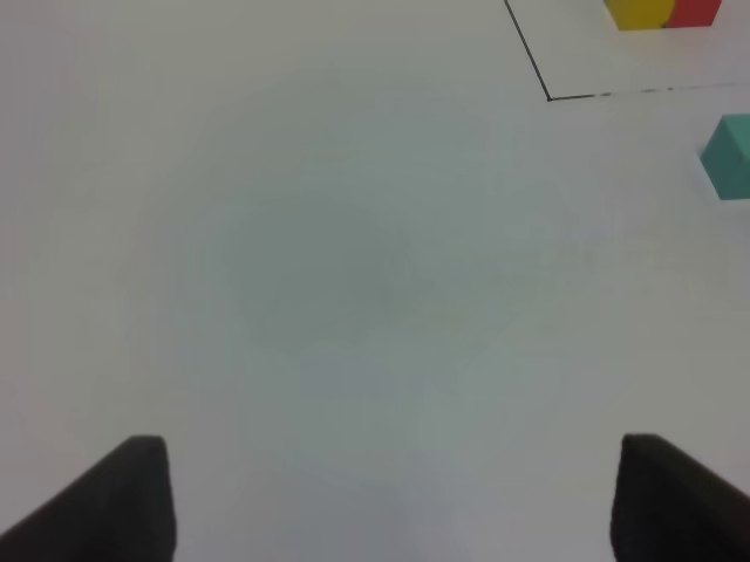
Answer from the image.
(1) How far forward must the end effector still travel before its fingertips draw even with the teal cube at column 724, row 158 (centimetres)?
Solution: 36
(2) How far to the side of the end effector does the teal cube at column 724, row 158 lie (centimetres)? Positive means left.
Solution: -22
